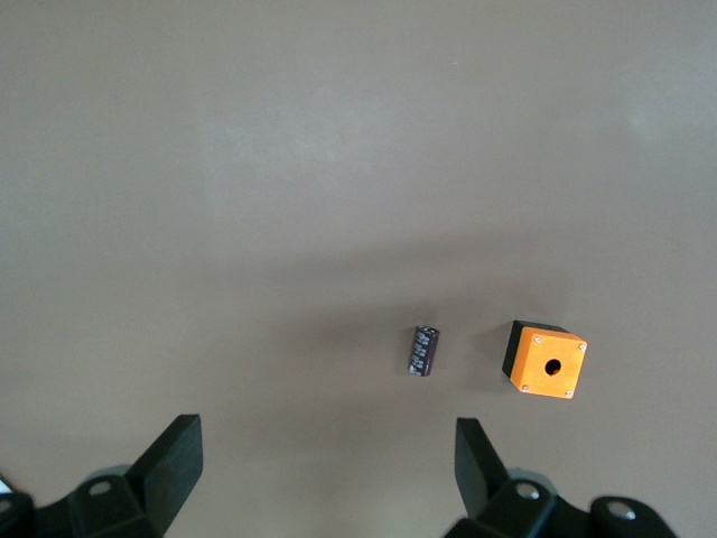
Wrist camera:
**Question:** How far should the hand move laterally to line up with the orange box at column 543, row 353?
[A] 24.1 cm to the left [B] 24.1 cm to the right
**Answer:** [B]

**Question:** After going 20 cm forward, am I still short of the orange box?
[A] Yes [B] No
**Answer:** [A]

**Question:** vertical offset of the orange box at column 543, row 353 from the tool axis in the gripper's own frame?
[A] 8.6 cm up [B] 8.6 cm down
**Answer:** [B]

